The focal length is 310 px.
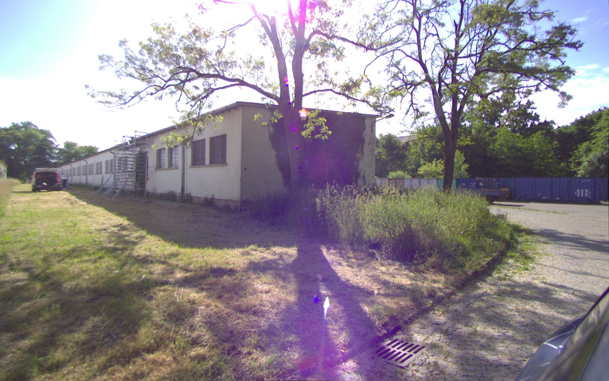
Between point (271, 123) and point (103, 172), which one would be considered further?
point (103, 172)

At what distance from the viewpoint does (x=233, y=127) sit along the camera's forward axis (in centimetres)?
1394

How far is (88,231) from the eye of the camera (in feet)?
25.6

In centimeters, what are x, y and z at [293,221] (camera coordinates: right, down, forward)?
(-20, 100, 954)

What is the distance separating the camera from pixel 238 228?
9.59 meters

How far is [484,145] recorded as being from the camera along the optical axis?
5830 cm

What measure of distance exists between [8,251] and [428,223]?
26.1 ft

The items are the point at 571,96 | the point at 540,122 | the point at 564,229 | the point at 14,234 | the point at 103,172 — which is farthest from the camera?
the point at 540,122

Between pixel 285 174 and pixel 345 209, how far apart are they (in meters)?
6.50

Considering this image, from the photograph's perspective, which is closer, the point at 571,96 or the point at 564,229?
the point at 564,229

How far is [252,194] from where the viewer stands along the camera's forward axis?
13923mm

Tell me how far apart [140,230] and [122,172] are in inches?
811

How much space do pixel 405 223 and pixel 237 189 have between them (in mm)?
8408

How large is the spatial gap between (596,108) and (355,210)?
8810 cm

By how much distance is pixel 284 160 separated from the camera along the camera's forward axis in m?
14.9

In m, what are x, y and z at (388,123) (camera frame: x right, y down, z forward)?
(3.31, -2.30, 11.81)

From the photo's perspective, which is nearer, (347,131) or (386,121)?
(386,121)

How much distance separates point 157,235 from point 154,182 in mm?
15586

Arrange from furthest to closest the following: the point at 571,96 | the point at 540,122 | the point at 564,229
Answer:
the point at 540,122, the point at 571,96, the point at 564,229

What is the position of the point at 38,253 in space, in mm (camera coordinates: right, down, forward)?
(-4450, 1091, 5346)

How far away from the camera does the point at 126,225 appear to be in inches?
362

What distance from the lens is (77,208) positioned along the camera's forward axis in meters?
13.2

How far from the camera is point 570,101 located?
16.6 meters
